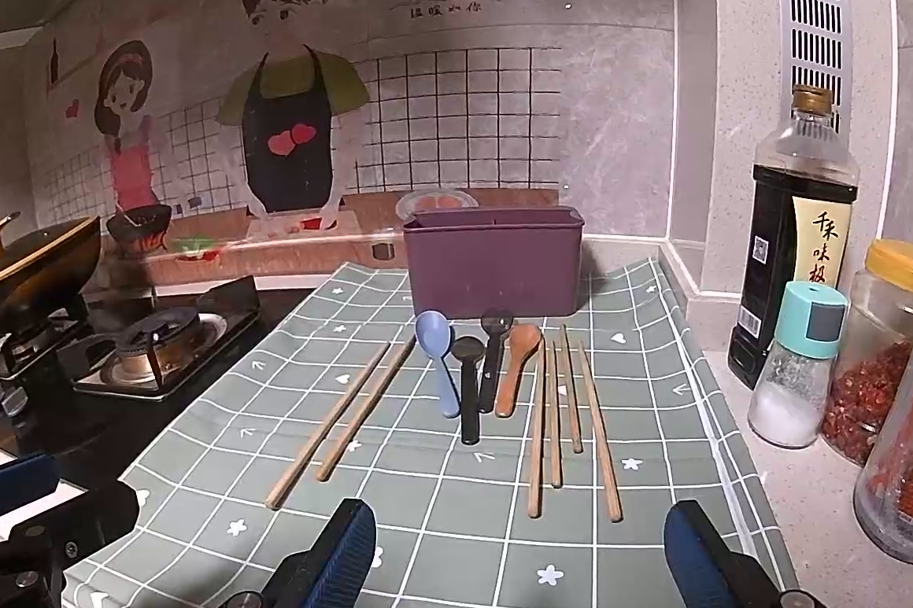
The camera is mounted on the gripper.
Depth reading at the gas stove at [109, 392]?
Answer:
38.6 centimetres.
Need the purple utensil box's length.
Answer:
17.8 centimetres.
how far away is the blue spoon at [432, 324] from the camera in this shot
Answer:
46.1 centimetres.
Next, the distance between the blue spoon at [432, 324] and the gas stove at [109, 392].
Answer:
37.8 centimetres.
